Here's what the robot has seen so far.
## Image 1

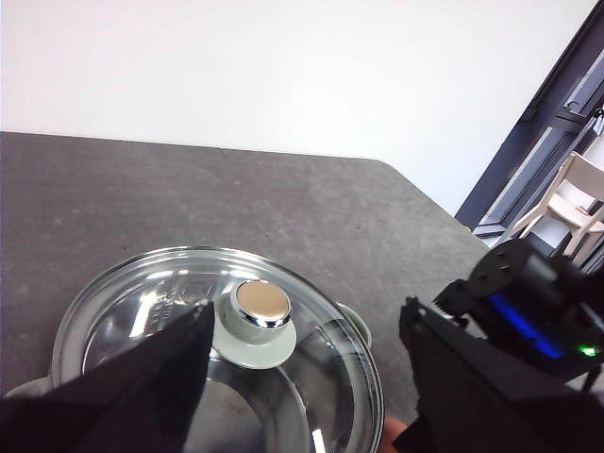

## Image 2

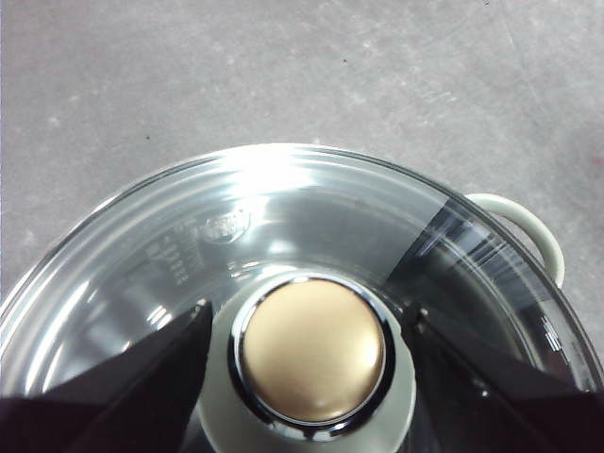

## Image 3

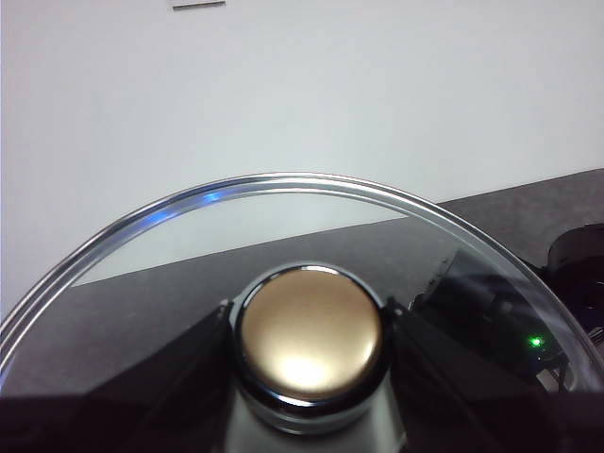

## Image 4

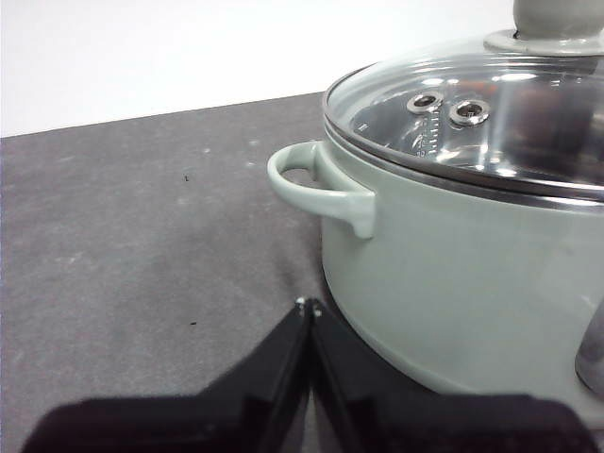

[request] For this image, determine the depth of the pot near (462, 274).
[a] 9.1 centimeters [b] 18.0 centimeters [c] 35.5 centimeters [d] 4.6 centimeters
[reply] [b]
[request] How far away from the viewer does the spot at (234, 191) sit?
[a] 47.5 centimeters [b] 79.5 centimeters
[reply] [a]
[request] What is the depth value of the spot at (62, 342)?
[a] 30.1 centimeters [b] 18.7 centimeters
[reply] [a]
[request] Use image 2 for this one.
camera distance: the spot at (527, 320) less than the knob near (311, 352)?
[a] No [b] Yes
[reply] [a]
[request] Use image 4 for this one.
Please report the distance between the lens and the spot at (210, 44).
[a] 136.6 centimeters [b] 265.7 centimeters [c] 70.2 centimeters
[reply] [c]
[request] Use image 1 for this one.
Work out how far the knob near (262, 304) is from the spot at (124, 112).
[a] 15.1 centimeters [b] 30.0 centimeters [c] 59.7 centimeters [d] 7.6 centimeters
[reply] [c]
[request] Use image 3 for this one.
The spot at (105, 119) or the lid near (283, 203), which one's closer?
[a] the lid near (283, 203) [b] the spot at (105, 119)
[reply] [b]
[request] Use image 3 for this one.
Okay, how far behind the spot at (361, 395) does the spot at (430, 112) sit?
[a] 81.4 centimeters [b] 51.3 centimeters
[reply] [a]
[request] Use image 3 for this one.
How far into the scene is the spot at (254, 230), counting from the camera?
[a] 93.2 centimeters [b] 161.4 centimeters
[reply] [a]
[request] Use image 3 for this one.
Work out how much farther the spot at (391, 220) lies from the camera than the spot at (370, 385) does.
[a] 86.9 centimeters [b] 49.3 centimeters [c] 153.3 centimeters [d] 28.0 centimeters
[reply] [a]
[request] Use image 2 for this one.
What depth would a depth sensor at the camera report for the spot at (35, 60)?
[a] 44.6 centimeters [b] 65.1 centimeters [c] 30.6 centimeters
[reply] [a]
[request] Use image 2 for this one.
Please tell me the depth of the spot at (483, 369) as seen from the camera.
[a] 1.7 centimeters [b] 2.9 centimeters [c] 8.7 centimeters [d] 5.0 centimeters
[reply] [c]
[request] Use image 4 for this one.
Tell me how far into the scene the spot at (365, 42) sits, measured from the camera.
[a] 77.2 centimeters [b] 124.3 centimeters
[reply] [a]
